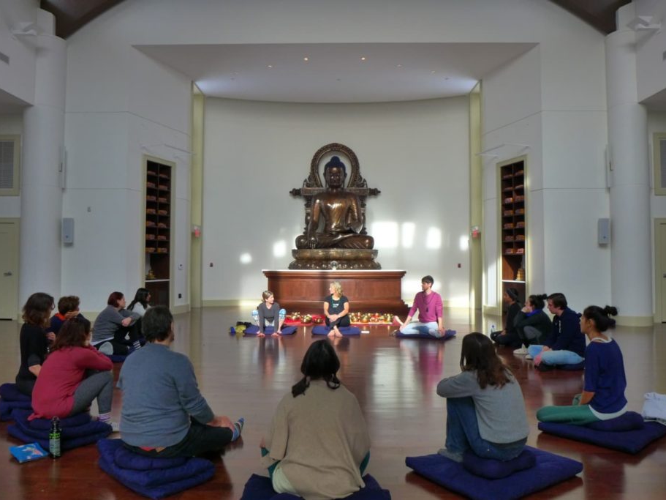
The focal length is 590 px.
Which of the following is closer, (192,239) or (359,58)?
(359,58)

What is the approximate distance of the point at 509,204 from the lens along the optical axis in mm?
10837

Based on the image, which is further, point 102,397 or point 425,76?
point 425,76

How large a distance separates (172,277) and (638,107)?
860cm

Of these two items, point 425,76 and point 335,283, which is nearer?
point 335,283

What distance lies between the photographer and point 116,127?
9.78 metres

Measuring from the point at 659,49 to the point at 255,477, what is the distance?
8912mm

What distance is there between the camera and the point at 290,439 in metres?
2.34

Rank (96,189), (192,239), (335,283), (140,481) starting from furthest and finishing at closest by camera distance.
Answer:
1. (192,239)
2. (96,189)
3. (335,283)
4. (140,481)

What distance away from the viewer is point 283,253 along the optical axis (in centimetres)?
1362

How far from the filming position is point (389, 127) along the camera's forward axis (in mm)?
13729

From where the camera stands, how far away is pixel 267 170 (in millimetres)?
13671

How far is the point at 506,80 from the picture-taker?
1064 centimetres

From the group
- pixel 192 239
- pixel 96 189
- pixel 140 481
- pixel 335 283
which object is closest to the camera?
pixel 140 481

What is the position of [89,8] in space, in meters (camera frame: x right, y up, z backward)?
(-3.99, 3.95, -9.62)

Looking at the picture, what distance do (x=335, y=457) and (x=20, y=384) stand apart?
237 centimetres

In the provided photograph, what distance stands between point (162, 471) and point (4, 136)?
32.1 ft

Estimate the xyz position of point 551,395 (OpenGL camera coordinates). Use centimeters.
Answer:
(163, -108, -436)

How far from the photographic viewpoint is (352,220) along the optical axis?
12.7 m

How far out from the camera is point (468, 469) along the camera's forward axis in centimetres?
267

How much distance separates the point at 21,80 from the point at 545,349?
849cm

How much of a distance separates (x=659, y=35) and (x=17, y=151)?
34.9 ft

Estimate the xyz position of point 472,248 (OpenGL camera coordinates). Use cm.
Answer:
(300, 3, -1258)
